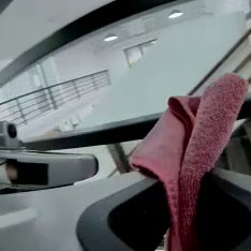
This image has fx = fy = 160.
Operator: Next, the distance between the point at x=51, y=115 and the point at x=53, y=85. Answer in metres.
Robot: 1.157 m.
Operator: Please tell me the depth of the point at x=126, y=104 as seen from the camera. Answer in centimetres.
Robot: 188.8 cm.
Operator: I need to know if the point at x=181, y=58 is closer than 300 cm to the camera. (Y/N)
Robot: Y.
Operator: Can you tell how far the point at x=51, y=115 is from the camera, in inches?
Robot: 214.7 in.
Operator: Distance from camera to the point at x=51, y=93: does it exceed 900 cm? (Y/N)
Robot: N.
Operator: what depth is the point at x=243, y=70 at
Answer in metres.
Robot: 1.124 m.
